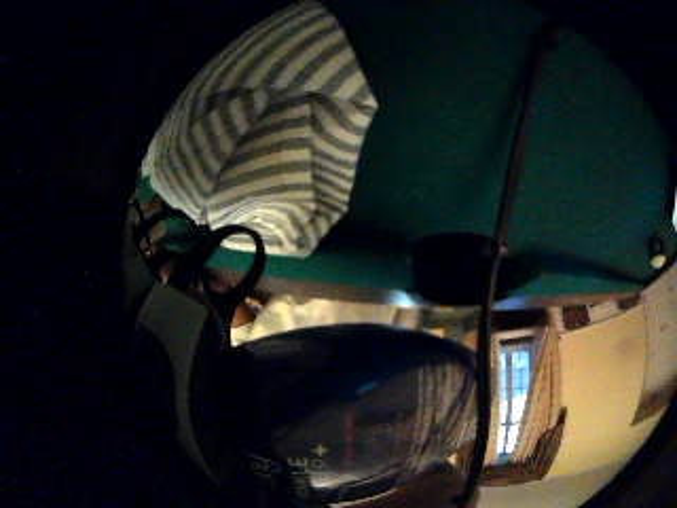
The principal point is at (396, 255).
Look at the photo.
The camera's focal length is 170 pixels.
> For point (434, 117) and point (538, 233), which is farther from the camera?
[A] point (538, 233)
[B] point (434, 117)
A
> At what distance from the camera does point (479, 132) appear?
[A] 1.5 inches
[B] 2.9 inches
B
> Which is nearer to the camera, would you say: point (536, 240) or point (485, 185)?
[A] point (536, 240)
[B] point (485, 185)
B
